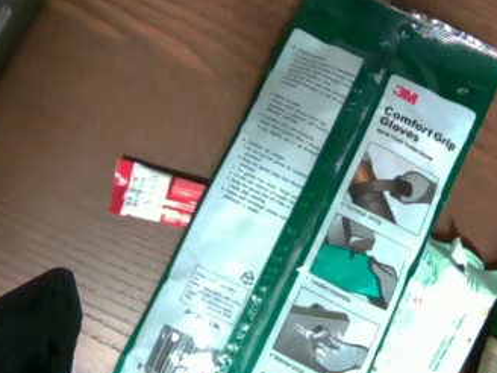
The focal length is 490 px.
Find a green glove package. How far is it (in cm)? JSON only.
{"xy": [265, 322], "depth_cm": 28.4}
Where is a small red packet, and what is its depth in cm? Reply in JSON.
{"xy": [158, 193], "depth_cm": 30.2}
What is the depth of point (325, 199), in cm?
29.5
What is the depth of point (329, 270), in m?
0.288
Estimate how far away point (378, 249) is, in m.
0.290
